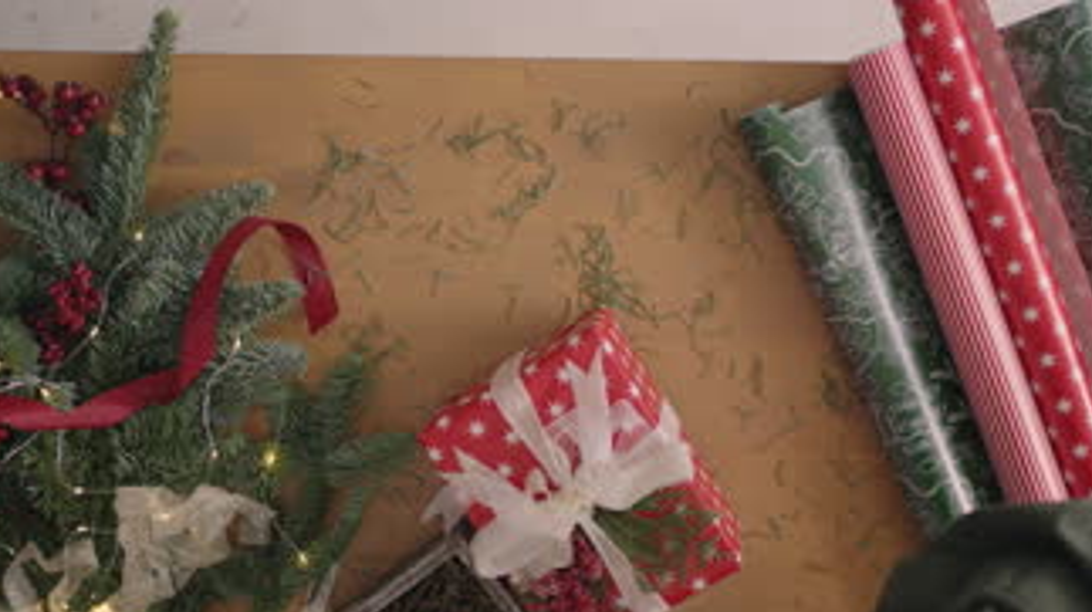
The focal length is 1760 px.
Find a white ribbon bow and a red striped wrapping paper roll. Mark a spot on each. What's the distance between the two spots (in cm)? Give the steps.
White ribbon bow: pixel (566, 485), depth ≈ 138.1 cm
Red striped wrapping paper roll: pixel (982, 353), depth ≈ 145.8 cm
Difference in the image plane ≈ 35.9 cm
Depth difference = 145.8 − 138.1 = 7.7 cm
Straight-line distance = √(difference in the image plane² + depth difference²) = √(35.9² + 7.7²) = 36.7 cm
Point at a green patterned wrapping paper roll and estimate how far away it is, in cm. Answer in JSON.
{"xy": [873, 299], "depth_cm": 147.5}
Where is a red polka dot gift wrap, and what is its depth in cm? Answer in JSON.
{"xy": [583, 488], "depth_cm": 137.5}
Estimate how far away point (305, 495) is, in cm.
146.3
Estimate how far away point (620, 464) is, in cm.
137.7
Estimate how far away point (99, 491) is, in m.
1.39
